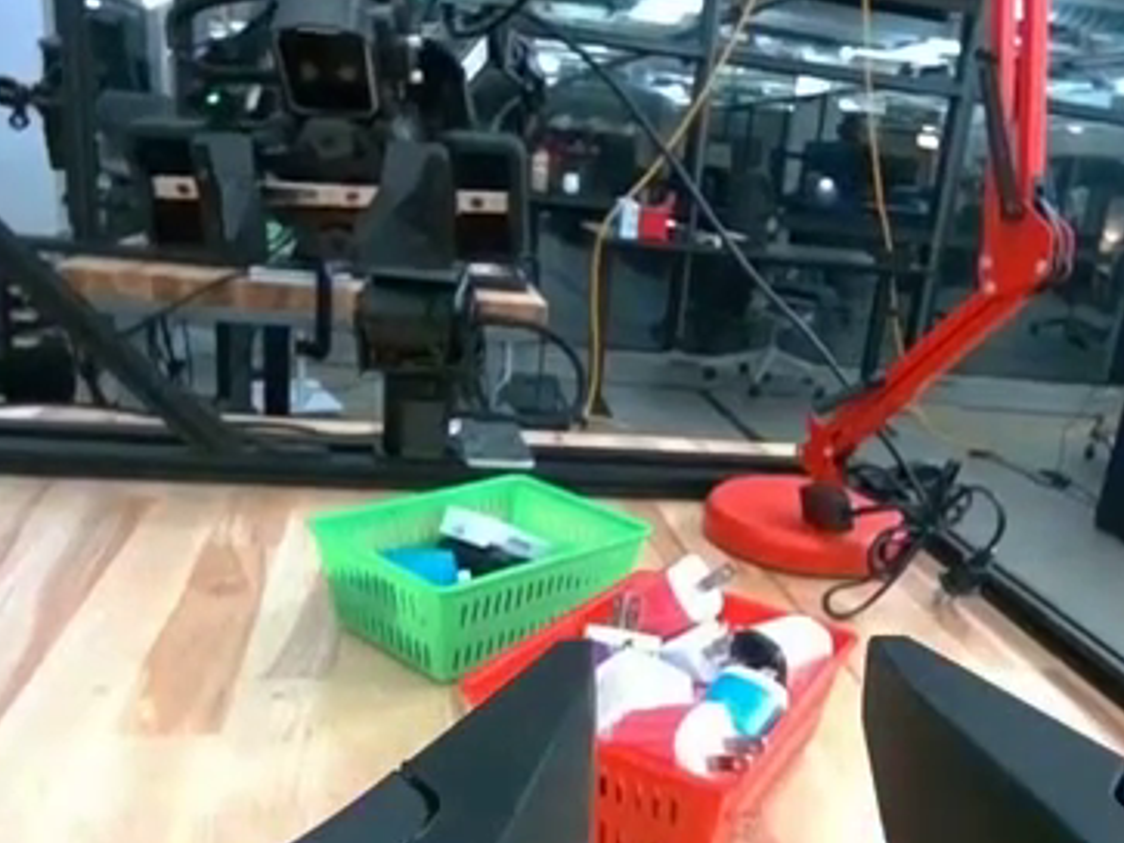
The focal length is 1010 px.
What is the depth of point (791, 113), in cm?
438.8
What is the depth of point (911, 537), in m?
0.644
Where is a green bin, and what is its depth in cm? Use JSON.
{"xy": [447, 627], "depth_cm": 47.8}
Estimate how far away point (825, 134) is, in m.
4.453
